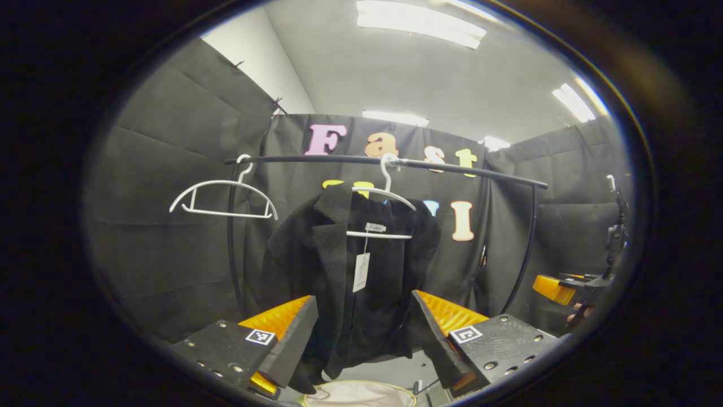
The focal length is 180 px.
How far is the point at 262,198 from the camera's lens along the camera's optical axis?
1.124 metres

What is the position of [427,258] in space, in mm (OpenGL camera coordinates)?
(162, -147, -402)

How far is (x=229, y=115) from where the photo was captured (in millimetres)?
792

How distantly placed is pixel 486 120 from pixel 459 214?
2.372 m

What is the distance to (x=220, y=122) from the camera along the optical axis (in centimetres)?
72.9

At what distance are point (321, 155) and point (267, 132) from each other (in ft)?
4.116

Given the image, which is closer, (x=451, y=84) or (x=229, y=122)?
(x=229, y=122)

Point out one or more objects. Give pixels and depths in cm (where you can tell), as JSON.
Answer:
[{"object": "black clothes rail", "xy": [395, 163], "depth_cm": 37.9}, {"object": "empty white hanger", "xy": [223, 197]}, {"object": "beige laundry hamper", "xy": [361, 394]}, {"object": "black jacket", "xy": [344, 282], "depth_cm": 21.0}]

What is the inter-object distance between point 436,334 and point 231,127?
1.366 m

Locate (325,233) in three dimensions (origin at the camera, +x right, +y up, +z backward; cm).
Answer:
(-4.4, -3.9, -21.6)

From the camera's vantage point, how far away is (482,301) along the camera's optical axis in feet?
2.525

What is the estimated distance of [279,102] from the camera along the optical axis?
142.4 centimetres

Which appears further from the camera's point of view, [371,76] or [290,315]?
[371,76]

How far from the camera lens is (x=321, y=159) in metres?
0.414

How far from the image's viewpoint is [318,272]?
23.0cm

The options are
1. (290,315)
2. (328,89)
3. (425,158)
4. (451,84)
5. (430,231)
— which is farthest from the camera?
(328,89)

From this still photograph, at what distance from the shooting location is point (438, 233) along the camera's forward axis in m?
0.390

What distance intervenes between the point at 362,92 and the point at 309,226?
3015mm
